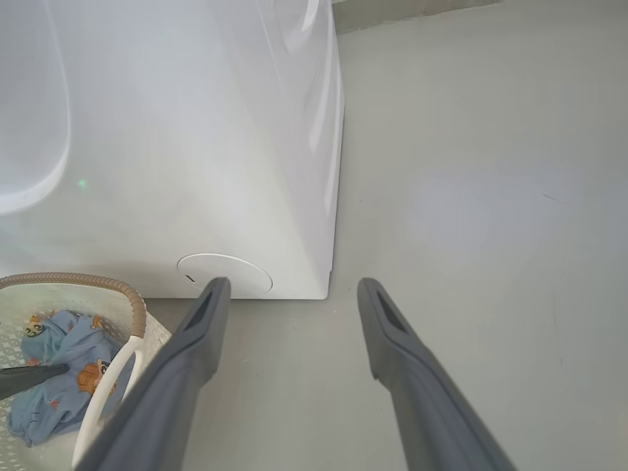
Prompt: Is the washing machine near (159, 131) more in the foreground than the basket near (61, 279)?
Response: yes

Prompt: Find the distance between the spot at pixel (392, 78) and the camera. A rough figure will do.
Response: 70 centimeters

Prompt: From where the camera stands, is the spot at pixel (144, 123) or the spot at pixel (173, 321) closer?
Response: the spot at pixel (144, 123)

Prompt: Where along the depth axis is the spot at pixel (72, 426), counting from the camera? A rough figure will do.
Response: 34 centimeters

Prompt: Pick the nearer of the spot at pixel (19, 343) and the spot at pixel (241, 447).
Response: the spot at pixel (241, 447)

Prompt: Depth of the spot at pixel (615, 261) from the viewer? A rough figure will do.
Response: 39 centimeters

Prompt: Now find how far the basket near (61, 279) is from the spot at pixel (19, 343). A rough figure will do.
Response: 14 centimeters

